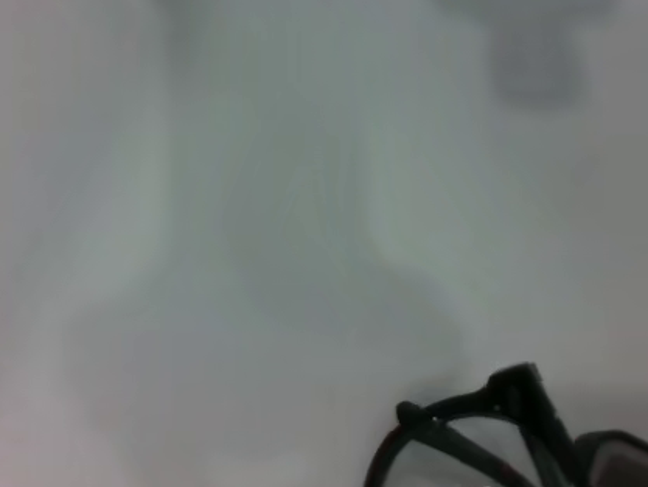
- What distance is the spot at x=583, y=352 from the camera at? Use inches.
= 10.4
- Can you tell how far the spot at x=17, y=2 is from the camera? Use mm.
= 240
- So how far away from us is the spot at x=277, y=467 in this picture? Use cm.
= 23.7
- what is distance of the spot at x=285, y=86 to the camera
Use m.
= 0.256
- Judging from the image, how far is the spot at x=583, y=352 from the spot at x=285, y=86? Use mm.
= 111
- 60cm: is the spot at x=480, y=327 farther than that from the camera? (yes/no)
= no
